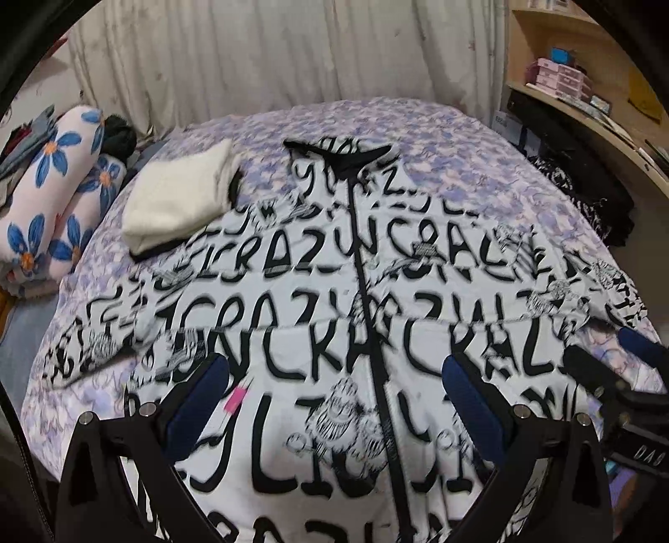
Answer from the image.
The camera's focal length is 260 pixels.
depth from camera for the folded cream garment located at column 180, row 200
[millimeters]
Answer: 443 mm
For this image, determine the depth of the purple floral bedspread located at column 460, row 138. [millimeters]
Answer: 712 mm
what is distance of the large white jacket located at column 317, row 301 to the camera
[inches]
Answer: 13.6 in
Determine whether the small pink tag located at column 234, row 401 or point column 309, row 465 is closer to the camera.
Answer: point column 309, row 465
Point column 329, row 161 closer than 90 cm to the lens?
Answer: yes
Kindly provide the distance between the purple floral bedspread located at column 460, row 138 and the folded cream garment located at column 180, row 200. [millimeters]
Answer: 866 mm
